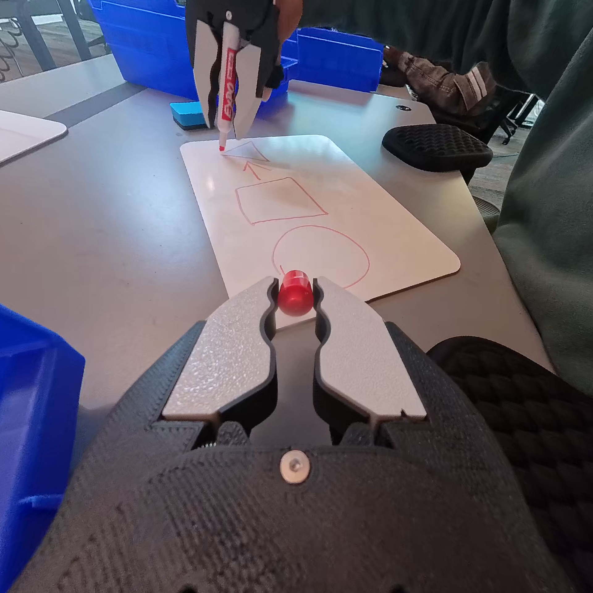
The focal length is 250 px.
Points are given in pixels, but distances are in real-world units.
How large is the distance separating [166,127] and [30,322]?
388 mm

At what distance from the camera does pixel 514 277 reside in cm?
24.8

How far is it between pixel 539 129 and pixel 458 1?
17.7cm

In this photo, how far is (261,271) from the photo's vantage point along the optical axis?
0.218 metres

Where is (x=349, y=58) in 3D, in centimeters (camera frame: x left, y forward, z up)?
(-12.9, 61.0, 58.4)

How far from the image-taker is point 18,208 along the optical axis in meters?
0.235

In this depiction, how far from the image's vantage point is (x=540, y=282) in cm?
22.4

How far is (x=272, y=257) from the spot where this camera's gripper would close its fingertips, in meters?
0.092

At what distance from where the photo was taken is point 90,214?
240 mm

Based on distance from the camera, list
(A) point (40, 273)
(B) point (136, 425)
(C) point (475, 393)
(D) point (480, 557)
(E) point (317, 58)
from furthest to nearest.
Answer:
1. (E) point (317, 58)
2. (A) point (40, 273)
3. (C) point (475, 393)
4. (B) point (136, 425)
5. (D) point (480, 557)

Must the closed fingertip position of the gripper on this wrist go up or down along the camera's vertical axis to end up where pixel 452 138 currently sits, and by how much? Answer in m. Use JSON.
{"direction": "up", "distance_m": 0.258}

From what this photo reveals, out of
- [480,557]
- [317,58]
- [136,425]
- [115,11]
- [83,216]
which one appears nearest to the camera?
[480,557]

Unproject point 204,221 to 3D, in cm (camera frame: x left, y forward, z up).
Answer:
(9.2, 25.1, 7.5)

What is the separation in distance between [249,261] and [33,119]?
1.295 feet

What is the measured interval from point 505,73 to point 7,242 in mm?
571

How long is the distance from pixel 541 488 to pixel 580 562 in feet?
0.086

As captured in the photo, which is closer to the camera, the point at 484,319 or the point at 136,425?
the point at 136,425

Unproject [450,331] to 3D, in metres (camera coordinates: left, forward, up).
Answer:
(-0.124, 0.201, -0.029)

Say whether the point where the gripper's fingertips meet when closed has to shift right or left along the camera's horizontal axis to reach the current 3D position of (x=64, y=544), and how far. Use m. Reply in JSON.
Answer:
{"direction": "left", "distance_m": 0.040}

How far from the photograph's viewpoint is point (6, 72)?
230.7cm

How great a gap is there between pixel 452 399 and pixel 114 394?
0.567ft

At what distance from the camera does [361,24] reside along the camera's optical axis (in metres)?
0.309

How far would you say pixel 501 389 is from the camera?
0.512ft

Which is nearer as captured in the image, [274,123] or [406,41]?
[406,41]

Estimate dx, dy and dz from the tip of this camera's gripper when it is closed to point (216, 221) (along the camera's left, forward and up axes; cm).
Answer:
(8.1, 10.9, 6.8)

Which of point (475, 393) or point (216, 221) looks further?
point (216, 221)

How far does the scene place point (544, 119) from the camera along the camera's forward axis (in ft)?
0.825
